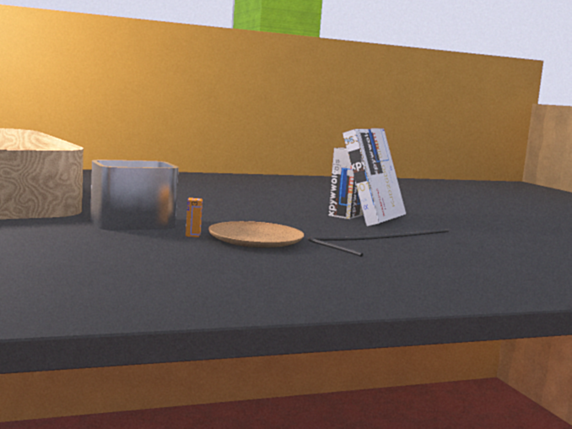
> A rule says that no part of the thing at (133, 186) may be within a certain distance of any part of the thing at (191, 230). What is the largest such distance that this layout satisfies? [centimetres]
approximately 4.2 centimetres
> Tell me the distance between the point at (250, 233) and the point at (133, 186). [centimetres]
approximately 18.4 centimetres
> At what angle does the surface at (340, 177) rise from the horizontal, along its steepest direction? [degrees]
approximately 90 deg
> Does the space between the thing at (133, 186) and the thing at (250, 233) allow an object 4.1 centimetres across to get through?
yes
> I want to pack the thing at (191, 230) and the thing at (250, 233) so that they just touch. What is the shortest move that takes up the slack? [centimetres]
approximately 1.2 centimetres
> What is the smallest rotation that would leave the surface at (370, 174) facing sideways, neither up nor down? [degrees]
approximately 20 deg
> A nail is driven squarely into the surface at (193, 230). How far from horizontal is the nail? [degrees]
approximately 0 deg
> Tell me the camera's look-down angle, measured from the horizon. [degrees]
approximately 10 deg
